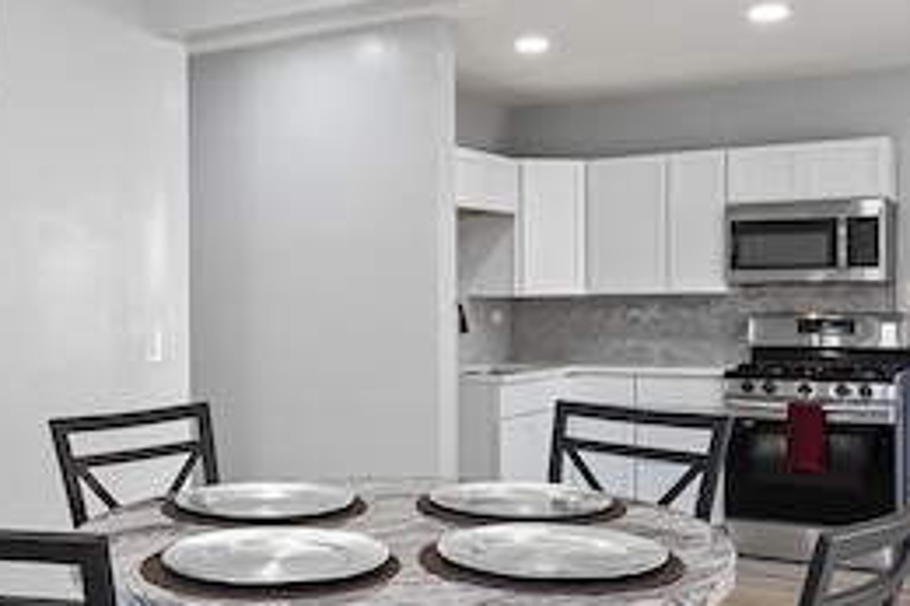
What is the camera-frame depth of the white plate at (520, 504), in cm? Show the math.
Opposite edges: (425, 501), (615, 501)
True size across the view ~ 36.4 cm
Apparent size = 615 - 425 = 190 px
Focal length ~ 1160 px
Distance = focal length * true size / apparent size = 1160 * 36.4 / 190 = 222.2 cm
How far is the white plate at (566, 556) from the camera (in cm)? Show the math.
Opposite edges: (435, 550), (670, 556)
True size across the view ~ 35.8 cm
Apparent size = sqrt((670 - 435)**2 + (556 - 550)**2) = 235 px
Distance = focal length * true size / apparent size = 1160 * 35.8 / 235 = 176.7 cm
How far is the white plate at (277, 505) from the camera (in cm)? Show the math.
Opposite edges: (172, 501), (361, 503)
True size across the view ~ 36.3 cm
Apparent size = sqrt((361 - 172)**2 + (503 - 501)**2) = 189 px
Distance = focal length * true size / apparent size = 1160 * 36.3 / 189 = 222.8 cm
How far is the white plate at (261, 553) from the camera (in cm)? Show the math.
Opposite edges: (159, 557), (391, 557)
True size across the view ~ 35.3 cm
Apparent size = 391 - 159 = 232 px
Distance = focal length * true size / apparent size = 1160 * 35.3 / 232 = 176.5 cm
